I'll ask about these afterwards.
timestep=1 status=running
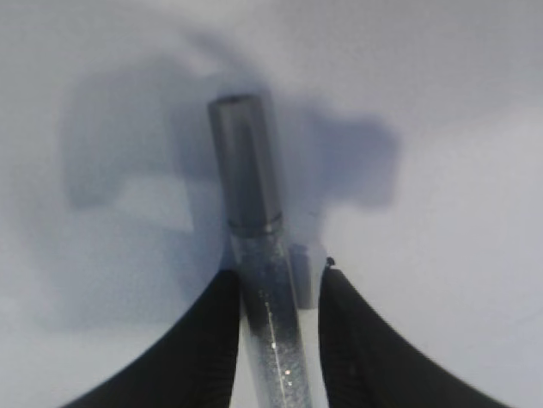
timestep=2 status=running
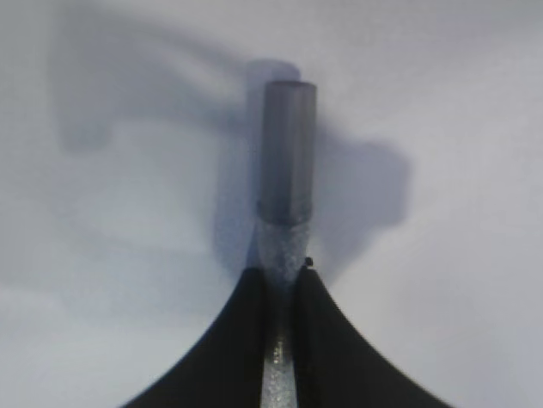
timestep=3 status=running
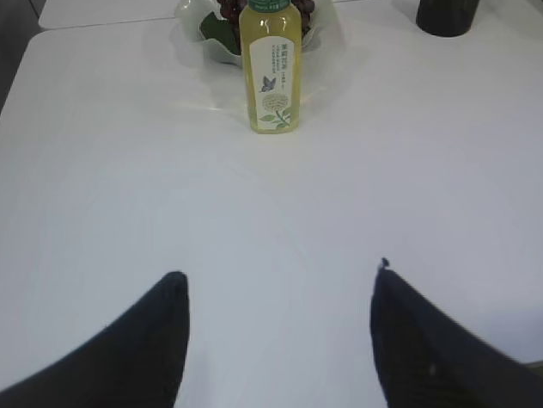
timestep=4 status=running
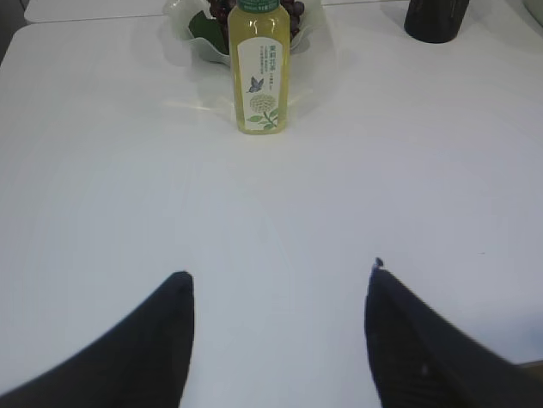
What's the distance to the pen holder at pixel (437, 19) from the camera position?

Approximately 59 cm

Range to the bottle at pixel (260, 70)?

Approximately 43 cm

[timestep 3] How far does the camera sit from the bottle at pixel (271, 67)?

Approximately 42 cm

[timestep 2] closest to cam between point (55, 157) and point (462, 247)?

Point (55, 157)

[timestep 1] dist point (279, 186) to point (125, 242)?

Approximately 4 cm

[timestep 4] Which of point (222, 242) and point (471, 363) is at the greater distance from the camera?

Point (222, 242)

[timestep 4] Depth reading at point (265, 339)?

Approximately 35 cm

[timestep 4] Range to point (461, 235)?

Approximately 41 cm

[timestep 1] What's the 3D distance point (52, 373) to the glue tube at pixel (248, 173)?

Approximately 8 cm

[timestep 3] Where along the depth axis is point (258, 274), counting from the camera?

Approximately 39 cm

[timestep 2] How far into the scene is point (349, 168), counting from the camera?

Approximately 11 cm

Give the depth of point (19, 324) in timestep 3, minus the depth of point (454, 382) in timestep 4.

30 cm

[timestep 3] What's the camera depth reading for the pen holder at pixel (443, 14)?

Approximately 59 cm

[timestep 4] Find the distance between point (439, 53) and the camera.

Approximately 60 cm

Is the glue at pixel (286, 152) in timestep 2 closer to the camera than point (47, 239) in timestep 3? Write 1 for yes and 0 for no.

1

